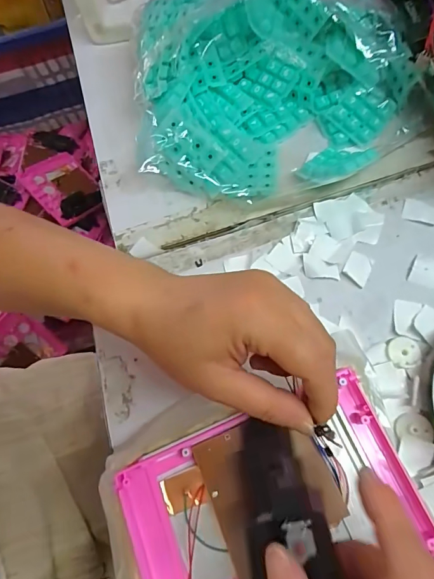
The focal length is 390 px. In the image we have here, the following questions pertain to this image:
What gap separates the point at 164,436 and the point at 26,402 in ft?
0.66

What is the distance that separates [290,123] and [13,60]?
0.84 meters

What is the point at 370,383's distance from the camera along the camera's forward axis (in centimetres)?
27.6

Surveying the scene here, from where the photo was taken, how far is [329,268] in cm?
32.7

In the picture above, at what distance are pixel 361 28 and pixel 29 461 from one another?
1.543 feet

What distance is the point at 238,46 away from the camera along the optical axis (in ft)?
1.16

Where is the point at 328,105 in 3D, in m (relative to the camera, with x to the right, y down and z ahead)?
(0.106, -0.177, 0.360)

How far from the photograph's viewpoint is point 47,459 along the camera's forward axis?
14.68 inches

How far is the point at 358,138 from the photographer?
1.140 ft

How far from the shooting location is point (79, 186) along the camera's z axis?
0.86 meters

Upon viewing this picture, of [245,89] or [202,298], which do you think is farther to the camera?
[245,89]

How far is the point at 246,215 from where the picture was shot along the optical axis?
34.1 cm

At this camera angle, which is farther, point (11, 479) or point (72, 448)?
point (72, 448)

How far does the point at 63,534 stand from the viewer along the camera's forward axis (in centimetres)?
36.1

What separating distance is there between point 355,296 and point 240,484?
16.4 centimetres

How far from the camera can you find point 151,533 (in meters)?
0.26

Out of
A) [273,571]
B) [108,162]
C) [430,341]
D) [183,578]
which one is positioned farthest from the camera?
[108,162]

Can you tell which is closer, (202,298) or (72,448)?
(202,298)

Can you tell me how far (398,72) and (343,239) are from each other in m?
0.16

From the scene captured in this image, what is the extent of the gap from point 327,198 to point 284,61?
0.13 meters

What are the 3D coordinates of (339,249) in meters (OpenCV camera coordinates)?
(0.103, -0.036, 0.330)

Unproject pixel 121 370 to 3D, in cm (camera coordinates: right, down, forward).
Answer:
(-7.6, 6.2, 32.2)

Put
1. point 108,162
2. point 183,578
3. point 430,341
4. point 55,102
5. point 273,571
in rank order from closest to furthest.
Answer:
point 273,571 < point 183,578 < point 430,341 < point 108,162 < point 55,102
